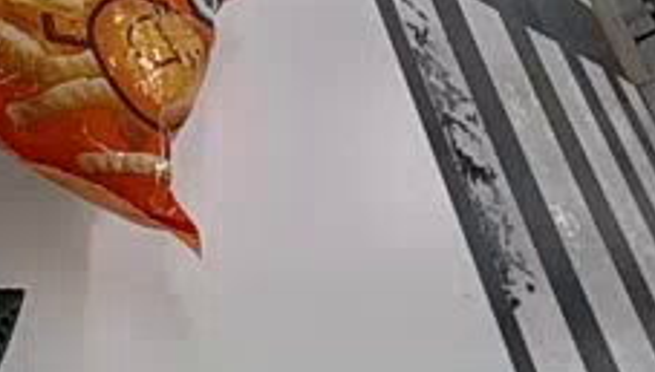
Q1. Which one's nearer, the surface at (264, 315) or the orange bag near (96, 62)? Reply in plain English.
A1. Closer: the orange bag near (96, 62)

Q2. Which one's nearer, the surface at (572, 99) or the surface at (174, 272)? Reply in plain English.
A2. Closer: the surface at (174, 272)

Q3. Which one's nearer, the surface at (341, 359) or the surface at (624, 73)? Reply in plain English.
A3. Closer: the surface at (341, 359)

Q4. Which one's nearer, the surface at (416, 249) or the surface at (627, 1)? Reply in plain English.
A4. Closer: the surface at (416, 249)

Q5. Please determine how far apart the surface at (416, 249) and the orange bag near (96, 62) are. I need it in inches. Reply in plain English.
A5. Around 12.9 inches.

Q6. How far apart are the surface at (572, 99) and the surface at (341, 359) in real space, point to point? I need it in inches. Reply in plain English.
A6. Roughly 161.0 inches in a straight line.

